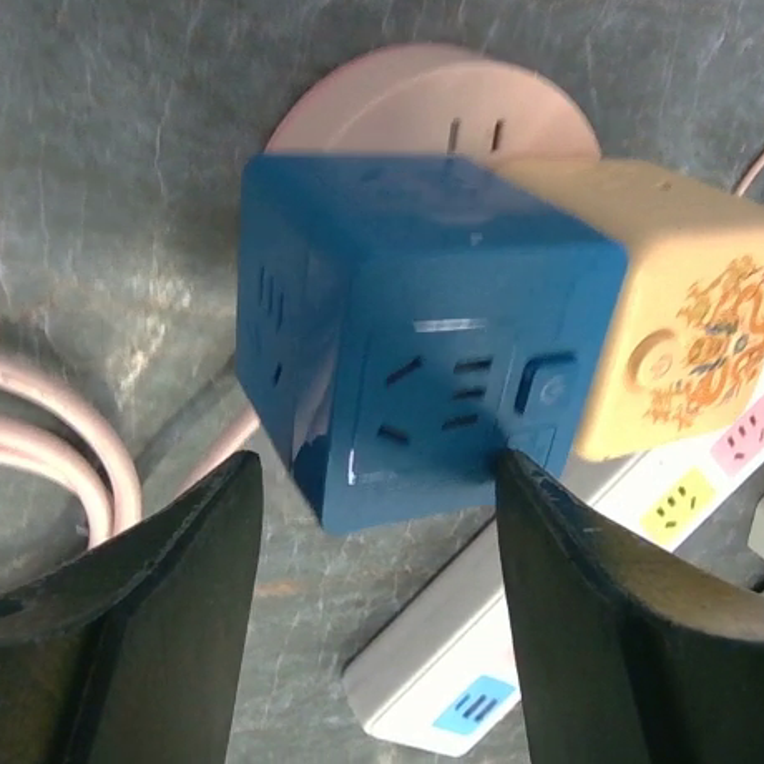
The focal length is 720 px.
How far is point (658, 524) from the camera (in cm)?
30.9
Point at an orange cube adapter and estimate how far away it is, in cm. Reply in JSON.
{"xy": [691, 331], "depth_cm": 15.6}
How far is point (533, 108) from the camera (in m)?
0.182
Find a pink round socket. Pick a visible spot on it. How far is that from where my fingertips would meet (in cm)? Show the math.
Where the fingertips would meet: pixel (375, 463), depth ≈ 14.9 cm
Pink round socket: pixel (417, 90), depth ≈ 17.0 cm
Forward = object depth − fingertip depth = 17.0 − 14.9 = 2.1 cm
Right of the fingertips ≈ 1.0 cm
Down from the fingertips ≈ -8.6 cm
Distance = √(forward² + right² + down²) = √(2.1² + 1.0² + (-8.6)²) = 8.9 cm
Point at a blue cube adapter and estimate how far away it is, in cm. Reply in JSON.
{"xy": [417, 339], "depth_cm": 12.2}
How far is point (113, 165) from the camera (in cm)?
17.0
